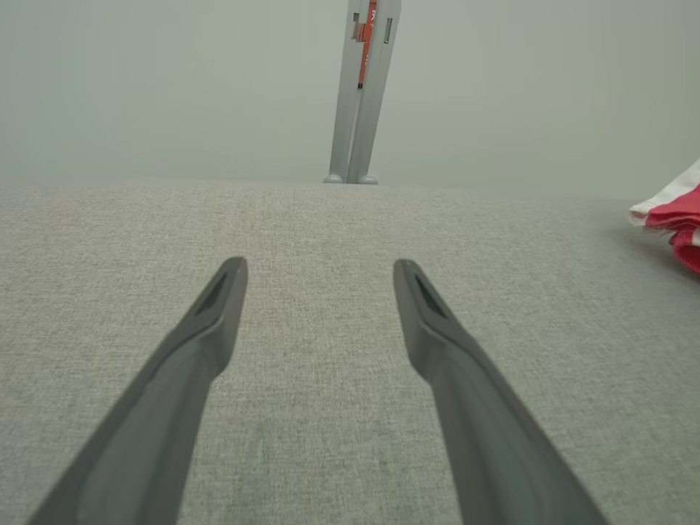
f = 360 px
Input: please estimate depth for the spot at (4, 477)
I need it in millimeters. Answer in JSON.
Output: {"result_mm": 113}
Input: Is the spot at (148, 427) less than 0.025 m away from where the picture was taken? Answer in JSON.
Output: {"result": false}
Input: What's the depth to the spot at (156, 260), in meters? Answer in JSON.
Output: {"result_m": 0.21}
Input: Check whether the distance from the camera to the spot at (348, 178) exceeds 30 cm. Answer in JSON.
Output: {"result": true}
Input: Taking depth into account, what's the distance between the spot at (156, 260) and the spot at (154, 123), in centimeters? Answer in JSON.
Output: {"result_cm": 45}
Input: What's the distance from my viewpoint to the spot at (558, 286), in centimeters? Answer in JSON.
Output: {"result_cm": 25}
